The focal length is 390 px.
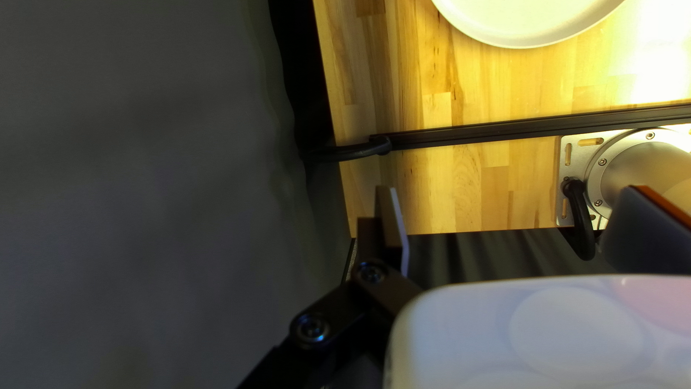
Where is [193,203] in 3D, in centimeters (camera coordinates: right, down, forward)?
(-14.9, 0.0, 37.2)

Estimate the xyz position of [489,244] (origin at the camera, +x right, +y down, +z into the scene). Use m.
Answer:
(0.213, 0.061, 0.563)

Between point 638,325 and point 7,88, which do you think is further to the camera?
point 7,88

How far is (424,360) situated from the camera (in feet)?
0.214

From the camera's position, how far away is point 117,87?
0.974ft

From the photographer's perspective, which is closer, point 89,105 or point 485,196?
point 89,105

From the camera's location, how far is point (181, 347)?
0.341 m

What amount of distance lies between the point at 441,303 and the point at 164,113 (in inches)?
13.38

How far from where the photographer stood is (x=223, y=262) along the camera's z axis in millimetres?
412

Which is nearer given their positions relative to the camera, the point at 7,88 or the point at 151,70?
the point at 7,88

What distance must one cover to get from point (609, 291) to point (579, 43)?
17.99 inches

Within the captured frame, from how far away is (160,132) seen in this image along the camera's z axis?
33.7 cm

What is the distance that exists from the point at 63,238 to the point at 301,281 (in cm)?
38.5

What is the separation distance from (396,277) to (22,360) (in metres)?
0.243

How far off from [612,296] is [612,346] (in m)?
0.013

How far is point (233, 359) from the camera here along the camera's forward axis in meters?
0.413

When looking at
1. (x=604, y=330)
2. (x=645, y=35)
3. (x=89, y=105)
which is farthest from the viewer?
(x=645, y=35)

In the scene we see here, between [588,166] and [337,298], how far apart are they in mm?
493

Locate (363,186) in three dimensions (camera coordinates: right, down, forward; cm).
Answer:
(2.6, -2.4, 55.0)

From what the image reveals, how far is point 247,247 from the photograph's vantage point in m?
0.463

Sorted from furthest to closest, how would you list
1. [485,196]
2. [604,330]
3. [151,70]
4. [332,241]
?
[332,241] → [485,196] → [151,70] → [604,330]

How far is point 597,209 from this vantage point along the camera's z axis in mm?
496

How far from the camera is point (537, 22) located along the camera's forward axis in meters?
0.424
